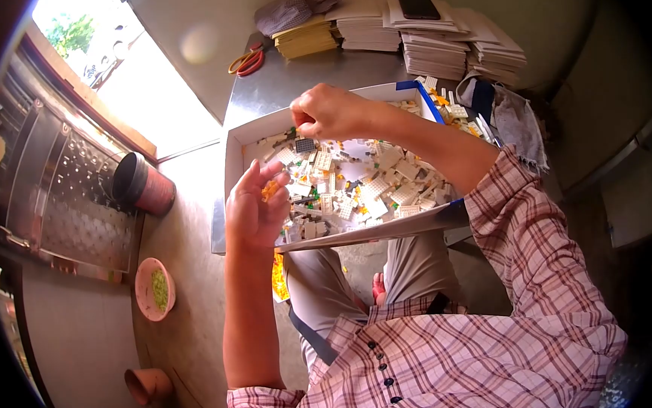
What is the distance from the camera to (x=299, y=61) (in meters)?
0.517

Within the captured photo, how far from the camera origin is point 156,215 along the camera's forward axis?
127.5cm

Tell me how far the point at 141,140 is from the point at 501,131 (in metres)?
2.279

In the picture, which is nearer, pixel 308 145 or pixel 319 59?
pixel 308 145

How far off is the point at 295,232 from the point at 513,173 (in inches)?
12.39

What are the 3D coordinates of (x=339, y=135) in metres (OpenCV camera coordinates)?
(0.016, -0.085, 0.278)

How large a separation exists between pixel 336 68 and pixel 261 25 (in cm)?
26.7

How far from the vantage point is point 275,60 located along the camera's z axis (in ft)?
1.767

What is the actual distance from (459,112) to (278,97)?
37.7 centimetres

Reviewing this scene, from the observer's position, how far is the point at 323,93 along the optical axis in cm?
26.3

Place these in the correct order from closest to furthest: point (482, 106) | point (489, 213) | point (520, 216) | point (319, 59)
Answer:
point (520, 216)
point (489, 213)
point (482, 106)
point (319, 59)

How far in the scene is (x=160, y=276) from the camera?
108.7 cm

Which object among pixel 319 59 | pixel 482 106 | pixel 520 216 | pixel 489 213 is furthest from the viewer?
pixel 319 59

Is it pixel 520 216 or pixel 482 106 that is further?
pixel 482 106

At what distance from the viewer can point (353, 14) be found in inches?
16.20

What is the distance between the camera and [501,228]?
245mm

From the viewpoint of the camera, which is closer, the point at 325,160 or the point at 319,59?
the point at 325,160

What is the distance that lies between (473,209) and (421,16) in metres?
0.397

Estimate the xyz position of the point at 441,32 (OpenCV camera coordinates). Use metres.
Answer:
(0.237, -0.356, 0.340)

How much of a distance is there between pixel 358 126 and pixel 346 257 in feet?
2.676

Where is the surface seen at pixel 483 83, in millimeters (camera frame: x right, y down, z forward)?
(335, -258, 361)

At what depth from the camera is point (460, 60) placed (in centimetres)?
36.6

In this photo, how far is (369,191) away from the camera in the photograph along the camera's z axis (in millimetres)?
347
